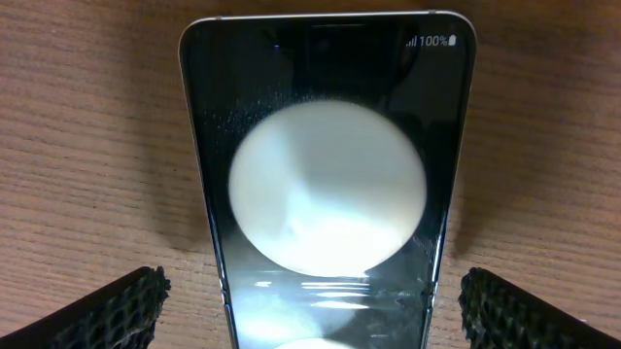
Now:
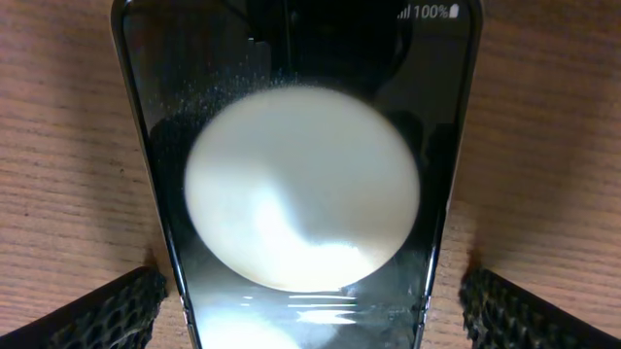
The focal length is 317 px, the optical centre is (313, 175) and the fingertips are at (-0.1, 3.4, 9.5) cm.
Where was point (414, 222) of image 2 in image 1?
[422, 214]
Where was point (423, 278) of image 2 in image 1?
[430, 266]
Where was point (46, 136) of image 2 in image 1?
[116, 142]
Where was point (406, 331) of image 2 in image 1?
[416, 316]
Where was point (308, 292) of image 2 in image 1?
[330, 277]
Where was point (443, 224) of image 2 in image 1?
[447, 217]
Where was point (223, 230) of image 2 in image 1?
[259, 221]
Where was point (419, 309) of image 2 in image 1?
[427, 294]
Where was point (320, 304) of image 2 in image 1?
[339, 289]
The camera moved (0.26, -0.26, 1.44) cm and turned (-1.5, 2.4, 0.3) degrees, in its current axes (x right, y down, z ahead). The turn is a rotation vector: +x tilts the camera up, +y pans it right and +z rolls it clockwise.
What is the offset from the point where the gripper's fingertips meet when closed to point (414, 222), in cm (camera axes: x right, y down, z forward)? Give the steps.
Match in image 1: (422, 214)
Lens distortion: small
Corrected for the turn = (422, 214) rotated by (1.5, -2.4, -0.3) degrees = (407, 205)
Shift in y = 205 − 222 = -17 px
Pixels from centre = 205 − 175 = 30 px
Depth = (focal length × move down − pixels from centre × move ahead) ÷ shift = (317 × (-0.26) − 30 × 1.44) ÷ (-17) = (-82.42 − 43.2) ÷ (-17) = -125.62 ÷ (-17) = 7.4 cm
Right of the camera = (x − centre x) × depth ÷ focal length = (414 − 313) × 7.4 ÷ 317 = 2.4 cm
Down from the camera = (y − centre y) × depth ÷ focal length = (222 − 175) × 7.4 ÷ 317 = 1.1 cm
Offset = (right, down, depth) − fingertips = (2.4, 1.1, 7.4) − (-0.1, 3.4, 9.5) = (2.5, -2.3, -2.1) cm
If I closed now, would that point be between the fingertips? no
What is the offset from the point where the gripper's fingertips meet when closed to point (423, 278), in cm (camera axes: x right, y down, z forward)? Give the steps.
Match in image 1: (430, 266)
Lens distortion: small
Corrected for the turn = (430, 266) rotated by (1.5, -2.4, -0.3) degrees = (415, 255)
Shift in y = 255 − 278 = -23 px
Pixels from centre = 255 − 175 = 80 px
Depth = (focal length × move down − pixels from centre × move ahead) ÷ shift = (317 × (-0.26) − 80 × 1.44) ÷ (-23) = (-82.42 − 115.2) ÷ (-23) = -197.62 ÷ (-23) = 8.6 cm
Right of the camera = (x − centre x) × depth ÷ focal length = (423 − 313) × 8.6 ÷ 317 = 3.0 cm
Down from the camera = (y − centre y) × depth ÷ focal length = (278 − 175) × 8.6 ÷ 317 = 2.8 cm
Offset = (right, down, depth) − fingertips = (3.0, 2.8, 8.6) − (-0.1, 3.4, 9.5) = (3.1, -0.6, -0.9) cm
If I closed now, would that point be between the fingertips? maybe
